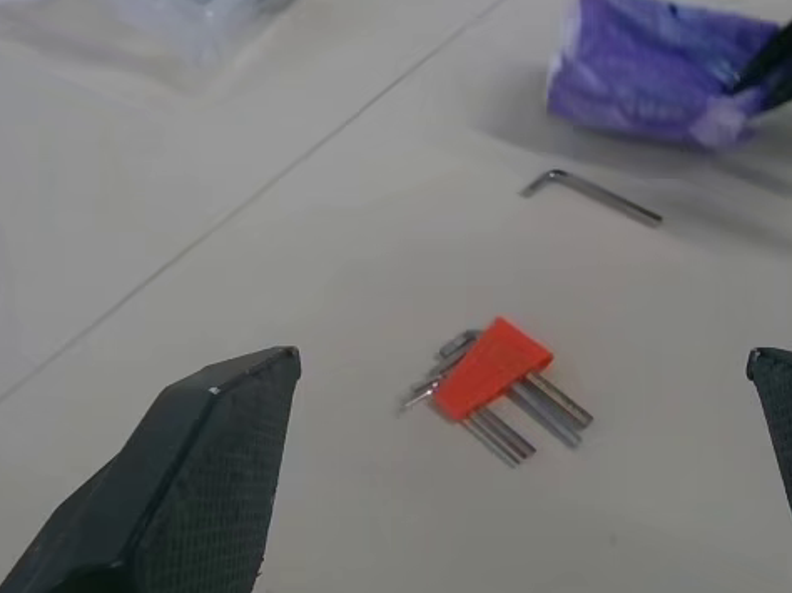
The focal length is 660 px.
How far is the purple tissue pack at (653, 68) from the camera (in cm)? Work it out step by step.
Actual size ≈ 10.7 cm
Endpoints: (563, 47), (763, 95)
Size in the image = √((763 − 563)² + (95 − 47)²) = 206 px
Distance from the camera = focal length × actual size / size in the image = 660 × 10.7 / 206 = 34.3 cm
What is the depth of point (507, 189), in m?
0.36
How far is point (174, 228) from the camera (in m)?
0.34
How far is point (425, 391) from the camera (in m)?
0.27
